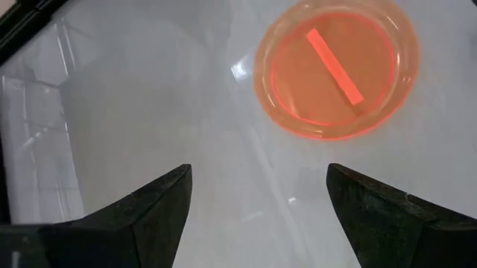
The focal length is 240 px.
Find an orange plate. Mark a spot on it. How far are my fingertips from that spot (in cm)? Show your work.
Where the fingertips would meet: at (262, 178), depth ≈ 11.0 cm
Orange plate: at (337, 59), depth ≈ 24.8 cm
Forward = object depth − fingertip depth = 24.8 − 11.0 = 13.8 cm
Right of the fingertips ≈ 9.0 cm
Down from the fingertips ≈ -9.8 cm
Total distance = √(forward² + right² + down²) = √(13.8² + 9.0² + (-9.8)²) = 19.2 cm
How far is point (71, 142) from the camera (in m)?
0.397
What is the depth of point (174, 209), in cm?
8.3
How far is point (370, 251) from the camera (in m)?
0.079
